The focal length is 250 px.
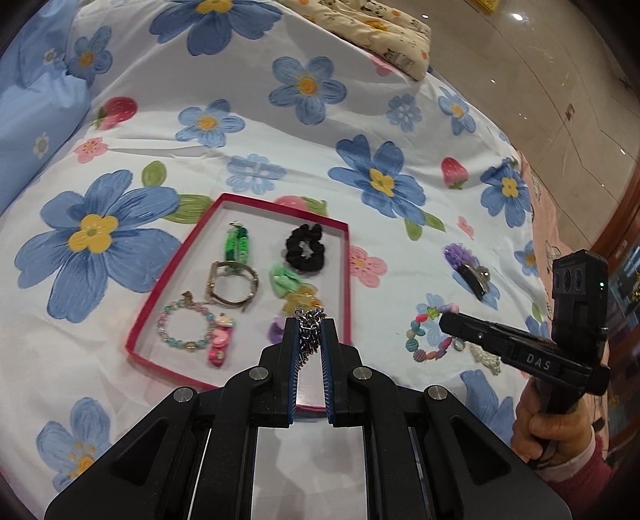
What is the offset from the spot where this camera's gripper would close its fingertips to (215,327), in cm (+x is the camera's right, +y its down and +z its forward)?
(-9.8, 3.3, 11.1)

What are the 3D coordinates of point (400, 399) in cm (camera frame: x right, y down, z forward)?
(2.8, 4.2, 6.4)

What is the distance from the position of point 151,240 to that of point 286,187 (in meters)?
0.262

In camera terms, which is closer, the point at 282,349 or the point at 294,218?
the point at 282,349

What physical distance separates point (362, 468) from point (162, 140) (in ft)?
1.931

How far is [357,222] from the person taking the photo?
44.2cm

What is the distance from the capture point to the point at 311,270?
0.331 meters

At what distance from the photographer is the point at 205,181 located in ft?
1.300

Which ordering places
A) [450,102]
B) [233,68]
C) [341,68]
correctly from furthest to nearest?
[450,102]
[341,68]
[233,68]

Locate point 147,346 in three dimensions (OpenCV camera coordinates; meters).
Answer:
(-0.163, 0.084, 0.200)

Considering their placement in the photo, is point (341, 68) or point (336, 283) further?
point (341, 68)

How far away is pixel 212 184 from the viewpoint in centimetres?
40.0

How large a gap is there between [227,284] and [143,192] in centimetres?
22.1

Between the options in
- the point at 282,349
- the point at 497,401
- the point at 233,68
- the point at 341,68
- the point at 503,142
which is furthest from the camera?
the point at 503,142

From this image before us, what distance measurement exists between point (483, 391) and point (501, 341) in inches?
7.17

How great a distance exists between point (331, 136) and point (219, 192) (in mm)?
302

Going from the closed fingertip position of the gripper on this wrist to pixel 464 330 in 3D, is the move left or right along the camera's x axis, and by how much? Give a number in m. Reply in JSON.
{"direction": "right", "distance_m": 0.131}

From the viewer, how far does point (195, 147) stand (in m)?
0.403

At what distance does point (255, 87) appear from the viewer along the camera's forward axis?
1.368ft

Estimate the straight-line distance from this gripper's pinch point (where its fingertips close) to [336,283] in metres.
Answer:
0.210

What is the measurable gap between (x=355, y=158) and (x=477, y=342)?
1.698 ft

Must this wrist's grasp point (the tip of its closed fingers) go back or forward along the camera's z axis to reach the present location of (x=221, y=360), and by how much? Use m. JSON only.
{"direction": "forward", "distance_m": 0.082}

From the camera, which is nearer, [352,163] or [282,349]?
[282,349]

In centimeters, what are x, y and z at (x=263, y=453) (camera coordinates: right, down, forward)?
(-3.3, 14.0, 14.1)

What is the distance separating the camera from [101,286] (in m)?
0.210

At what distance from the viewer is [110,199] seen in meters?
0.288

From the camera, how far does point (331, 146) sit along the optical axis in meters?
0.543
